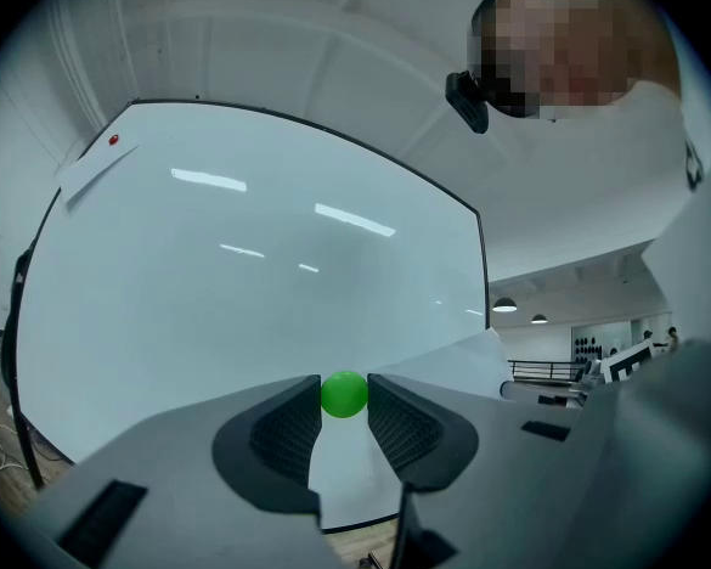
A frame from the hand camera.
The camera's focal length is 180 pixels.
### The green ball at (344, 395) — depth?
10.1cm.

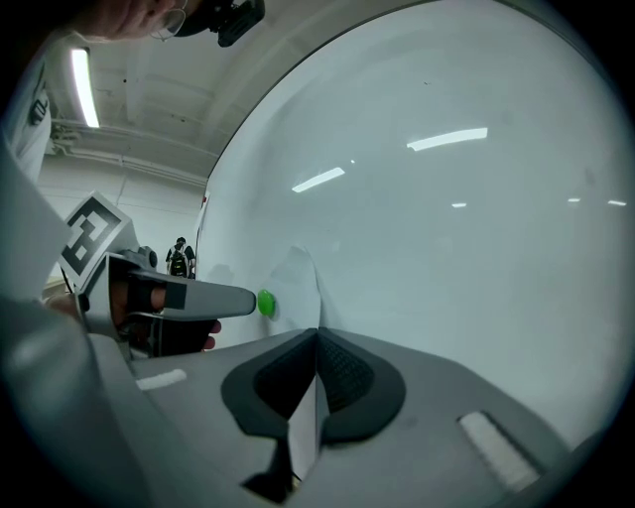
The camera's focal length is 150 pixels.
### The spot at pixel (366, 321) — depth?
9.5cm.

